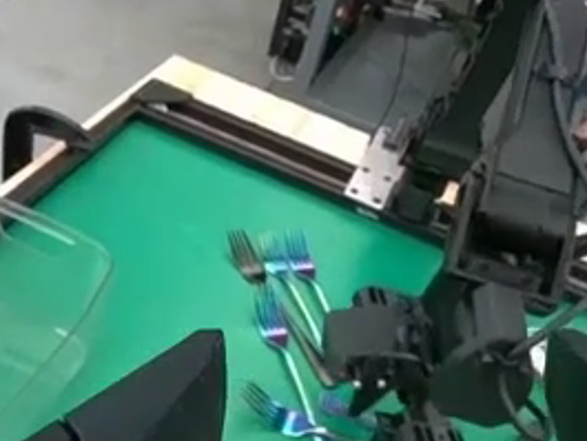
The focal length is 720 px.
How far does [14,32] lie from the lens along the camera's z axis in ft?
8.520

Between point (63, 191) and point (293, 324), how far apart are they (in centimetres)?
28.6

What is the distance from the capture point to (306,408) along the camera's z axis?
0.630 m

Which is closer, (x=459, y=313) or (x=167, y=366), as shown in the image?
(x=167, y=366)

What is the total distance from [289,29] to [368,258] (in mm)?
2179

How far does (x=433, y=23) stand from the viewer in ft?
10.528

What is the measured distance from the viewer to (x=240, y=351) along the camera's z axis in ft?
2.175

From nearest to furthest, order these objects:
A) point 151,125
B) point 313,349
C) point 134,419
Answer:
point 134,419 → point 313,349 → point 151,125

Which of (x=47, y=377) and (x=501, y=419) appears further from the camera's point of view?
(x=47, y=377)

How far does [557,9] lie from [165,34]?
2.516m

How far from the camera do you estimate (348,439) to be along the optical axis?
61.4 centimetres

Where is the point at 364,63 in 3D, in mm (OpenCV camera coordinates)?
(282, -618, 2832)

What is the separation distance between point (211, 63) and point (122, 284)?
219.8 centimetres

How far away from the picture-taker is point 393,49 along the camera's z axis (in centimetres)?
298.4

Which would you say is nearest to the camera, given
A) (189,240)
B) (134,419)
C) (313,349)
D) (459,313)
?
(134,419)

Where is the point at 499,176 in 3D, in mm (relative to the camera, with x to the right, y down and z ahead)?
(136, -29, 470)

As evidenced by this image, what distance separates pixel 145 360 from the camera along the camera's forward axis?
631 millimetres

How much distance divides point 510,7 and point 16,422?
529 millimetres

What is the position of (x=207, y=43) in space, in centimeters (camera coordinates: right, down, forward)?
(-34.1, -70.5, 289.5)

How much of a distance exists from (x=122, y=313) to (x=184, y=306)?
59mm

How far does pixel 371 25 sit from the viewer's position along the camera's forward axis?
3.095 m

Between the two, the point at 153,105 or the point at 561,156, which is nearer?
the point at 561,156

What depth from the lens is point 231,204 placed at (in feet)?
2.708
